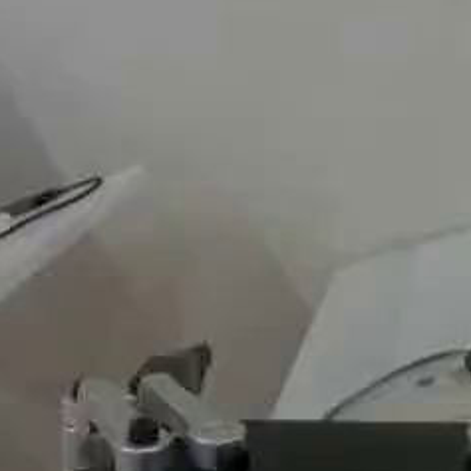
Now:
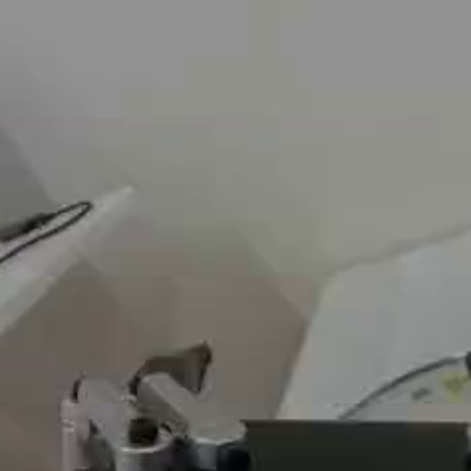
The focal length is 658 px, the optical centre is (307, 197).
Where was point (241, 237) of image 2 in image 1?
[251, 222]
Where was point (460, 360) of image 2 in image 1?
[462, 356]
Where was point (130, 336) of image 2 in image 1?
[136, 318]
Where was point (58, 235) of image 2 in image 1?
[67, 208]
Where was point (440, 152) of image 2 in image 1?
[455, 142]
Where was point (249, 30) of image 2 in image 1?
[267, 12]
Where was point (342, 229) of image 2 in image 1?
[353, 218]
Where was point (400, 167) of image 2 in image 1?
[414, 157]
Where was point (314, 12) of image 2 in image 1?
out of view
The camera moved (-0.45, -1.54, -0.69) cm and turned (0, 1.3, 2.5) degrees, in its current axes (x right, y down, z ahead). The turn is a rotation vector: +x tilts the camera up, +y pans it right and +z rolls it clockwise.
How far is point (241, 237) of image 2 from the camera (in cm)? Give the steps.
Same point in image 1: (251, 222)
Lens distortion: small
Corrected for the turn = (251, 222) rotated by (0, -1.3, -2.5) degrees = (237, 225)
Parallax in y = 225 - 237 = -12 px
Pixels from centre = 225 - 197 = 28 px
Depth = (focal length × move down - pixels from centre × move ahead) / parallax = (658 × (-1.54) - 28 × (-0.69)) / (-12) = (-1013.32 - (-19.32)) / (-12) = -994 / (-12) = 82.8 cm
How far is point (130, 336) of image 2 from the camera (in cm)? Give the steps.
Same point in image 1: (136, 318)
Lens distortion: small
Corrected for the turn = (136, 318) rotated by (0, -1.3, -2.5) degrees = (125, 326)
Parallax in y = 326 - 336 = -10 px
Pixels from centre = 326 - 197 = 129 px
Depth = (focal length × move down - pixels from centre × move ahead) / parallax = (658 × (-1.54) - 129 × (-0.69)) / (-10) = (-1013.32 - (-89.01)) / (-10) = -924.31 / (-10) = 92.4 cm
